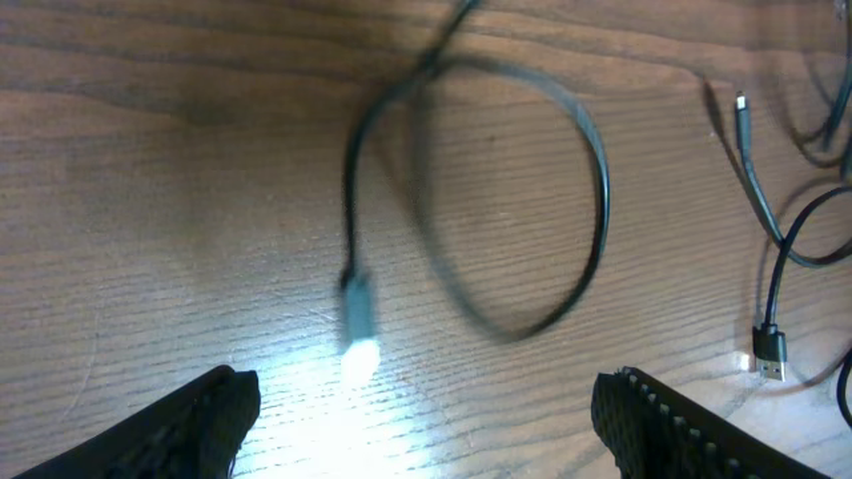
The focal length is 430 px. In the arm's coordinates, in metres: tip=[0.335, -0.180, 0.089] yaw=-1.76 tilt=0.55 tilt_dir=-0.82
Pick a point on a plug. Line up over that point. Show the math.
Plug: at (767, 338)
Going straight down, the gripper lands at: (349, 313)
Gap right in the picture ≈ 0.263 m
Gap up in the picture ≈ -0.029 m
Picture right, in the arm's axes = (cos(yaw), sin(yaw)) = (cos(-1.76), sin(-1.76)) = (-0.188, -0.982)
Picture up, in the arm's axes = (-sin(yaw), cos(yaw)) = (0.982, -0.188)
Move = gap right × picture right + gap up × picture up = 0.263 × (-0.188, -0.982) + (-0.029) × (0.982, -0.188) = (-0.078, -0.253) m
Target = tip + move = (0.335, -0.180) + (-0.078, -0.253) = (0.257, -0.433) m
Distance to move = √((-0.078)² + (-0.253)²) = 0.265 m
Already lined up (within 0.02 m)? 0.265 ≥ 0.02, so no
